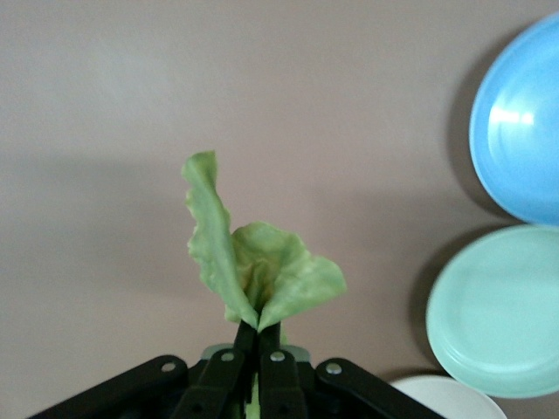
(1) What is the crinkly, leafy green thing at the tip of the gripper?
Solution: a lettuce leaf
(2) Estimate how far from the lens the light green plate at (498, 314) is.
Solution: around 374 mm
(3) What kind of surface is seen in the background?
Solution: a plain, smooth beige-grey surface
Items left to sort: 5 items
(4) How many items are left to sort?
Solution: 5 items
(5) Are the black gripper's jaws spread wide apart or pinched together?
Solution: The jaws are pinched together.
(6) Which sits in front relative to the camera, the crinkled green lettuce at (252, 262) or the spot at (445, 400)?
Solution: the crinkled green lettuce
